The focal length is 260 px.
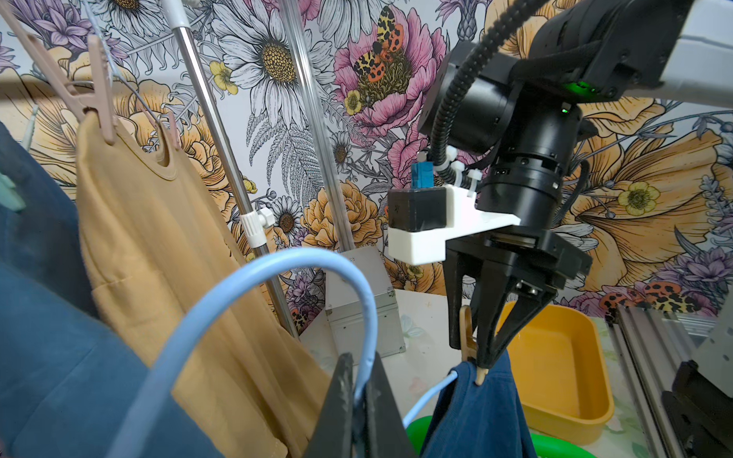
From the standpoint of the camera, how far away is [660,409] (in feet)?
1.396

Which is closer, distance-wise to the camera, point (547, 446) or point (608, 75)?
point (608, 75)

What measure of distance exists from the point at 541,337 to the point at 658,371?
0.568 ft

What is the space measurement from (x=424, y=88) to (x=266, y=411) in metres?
0.664

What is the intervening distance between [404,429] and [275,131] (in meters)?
0.747

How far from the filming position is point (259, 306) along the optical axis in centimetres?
38.2

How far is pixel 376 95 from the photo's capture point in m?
0.705

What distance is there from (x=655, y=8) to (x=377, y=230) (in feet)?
2.458

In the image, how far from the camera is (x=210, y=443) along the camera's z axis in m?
0.134

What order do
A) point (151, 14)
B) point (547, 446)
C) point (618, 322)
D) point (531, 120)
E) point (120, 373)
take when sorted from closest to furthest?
1. point (120, 373)
2. point (531, 120)
3. point (547, 446)
4. point (151, 14)
5. point (618, 322)

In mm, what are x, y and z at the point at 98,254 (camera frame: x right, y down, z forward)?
(-129, 11, 125)

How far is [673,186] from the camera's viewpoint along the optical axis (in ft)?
1.654

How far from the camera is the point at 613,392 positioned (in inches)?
18.67

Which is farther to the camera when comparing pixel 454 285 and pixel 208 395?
pixel 454 285

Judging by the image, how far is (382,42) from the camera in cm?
64.4

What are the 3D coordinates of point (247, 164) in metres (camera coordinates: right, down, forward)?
(-0.291, -0.147, 0.634)

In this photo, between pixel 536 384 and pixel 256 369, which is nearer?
pixel 256 369

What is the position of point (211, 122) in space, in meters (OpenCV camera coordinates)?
(-0.207, -0.133, 0.345)

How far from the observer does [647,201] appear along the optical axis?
52.9cm

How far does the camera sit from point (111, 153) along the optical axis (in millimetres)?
167

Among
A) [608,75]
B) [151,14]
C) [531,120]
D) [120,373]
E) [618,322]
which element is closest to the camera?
[120,373]

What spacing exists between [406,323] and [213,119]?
0.615 m

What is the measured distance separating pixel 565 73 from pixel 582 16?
3.8 cm
